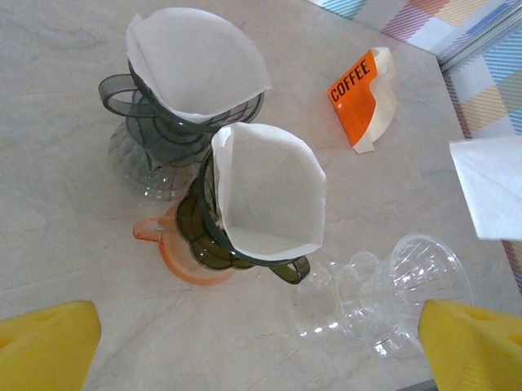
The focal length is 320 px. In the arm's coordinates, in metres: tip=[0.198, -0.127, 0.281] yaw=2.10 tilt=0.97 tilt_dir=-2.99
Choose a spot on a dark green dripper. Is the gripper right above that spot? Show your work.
Dark green dripper: pixel (200, 232)
Going straight down, the gripper lands at: (130, 332)
Gap right in the image ≈ 0.036 m
Gap up in the image ≈ 0.081 m
Image right, in the arm's axes = (cos(yaw), sin(yaw)) = (cos(2.10), sin(2.10)) = (-0.505, 0.863)
Image up, in the arm's axes = (-sin(yaw), cos(yaw)) = (-0.863, -0.505)
Move = gap right * image right + gap up * image up = 0.036 * (-0.505, 0.863) + 0.081 * (-0.863, -0.505) = (-0.088, -0.010) m
Target = tip + move = (0.198, -0.127) + (-0.088, -0.010) = (0.110, -0.137) m
Distance to move = sqrt((-0.088)^2 + (-0.010)^2) = 0.089 m
Lined up (within 0.02 m)? 0.089 >= 0.02, so no
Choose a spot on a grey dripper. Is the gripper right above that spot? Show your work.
Grey dripper: pixel (163, 138)
Going straight down, the gripper lands at: (130, 332)
Gap right in the image ≈ -0.007 m, ignoring height (the point only appears right of the landing spot because of the viewpoint)
Gap up in the image ≈ 0.160 m
Image right, in the arm's axes = (cos(yaw), sin(yaw)) = (cos(2.10), sin(2.10)) = (-0.505, 0.863)
Image up, in the arm's axes = (-sin(yaw), cos(yaw)) = (-0.863, -0.505)
Move = gap right * image right + gap up * image up = -0.007 * (-0.505, 0.863) + 0.160 * (-0.863, -0.505) = (-0.135, -0.087) m
Target = tip + move = (0.198, -0.127) + (-0.135, -0.087) = (0.063, -0.214) m
Distance to move = sqrt((-0.135)^2 + (-0.087)^2) = 0.161 m
Lined up (within 0.02 m)? 0.161 >= 0.02, so no
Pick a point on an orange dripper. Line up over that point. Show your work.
Orange dripper: pixel (179, 261)
Going straight down, the gripper lands at: (130, 332)
Gap right in the image ≈ 0.039 m
Gap up in the image ≈ 0.070 m
Image right, in the arm's axes = (cos(yaw), sin(yaw)) = (cos(2.10), sin(2.10)) = (-0.505, 0.863)
Image up, in the arm's axes = (-sin(yaw), cos(yaw)) = (-0.863, -0.505)
Move = gap right * image right + gap up * image up = 0.039 * (-0.505, 0.863) + 0.070 * (-0.863, -0.505) = (-0.080, -0.002) m
Target = tip + move = (0.198, -0.127) + (-0.080, -0.002) = (0.118, -0.129) m
Distance to move = sqrt((-0.080)^2 + (-0.002)^2) = 0.080 m
Lined up before the move (within 0.02 m)? 0.080 >= 0.02, so no
